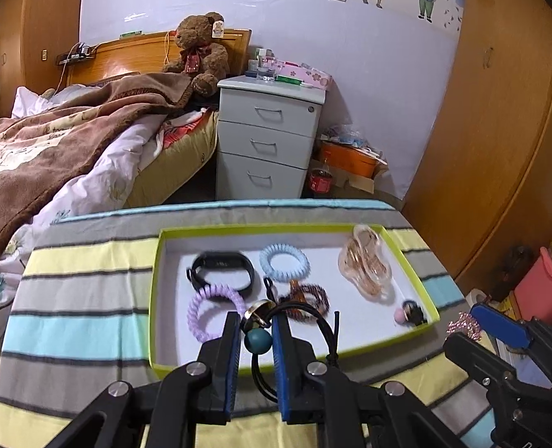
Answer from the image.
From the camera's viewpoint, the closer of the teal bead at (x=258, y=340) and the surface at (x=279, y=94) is the teal bead at (x=258, y=340).
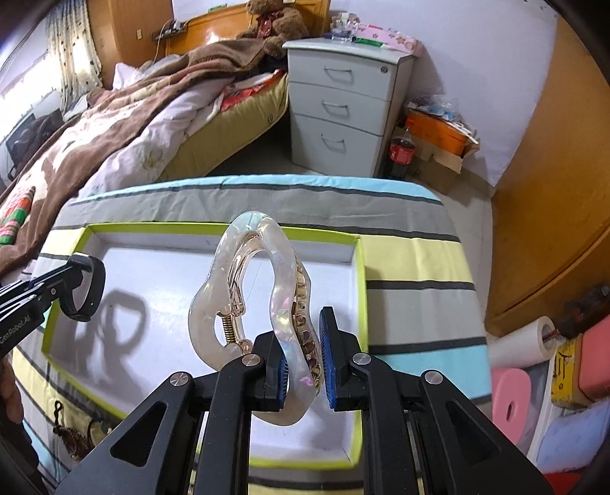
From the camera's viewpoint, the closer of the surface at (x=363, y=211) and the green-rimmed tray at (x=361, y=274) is the green-rimmed tray at (x=361, y=274).
